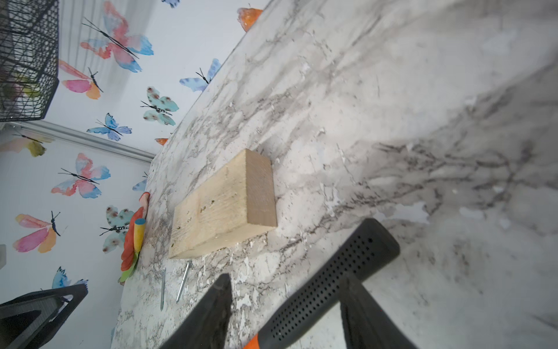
How far from the camera would you say the wood block is?
[A] 105 millimetres
[B] 417 millimetres
[C] 209 millimetres
[D] 831 millimetres
C
What's the lateral misalignment of the wood block relative to the jaws?
[A] 58 millimetres right
[B] 58 millimetres left
B
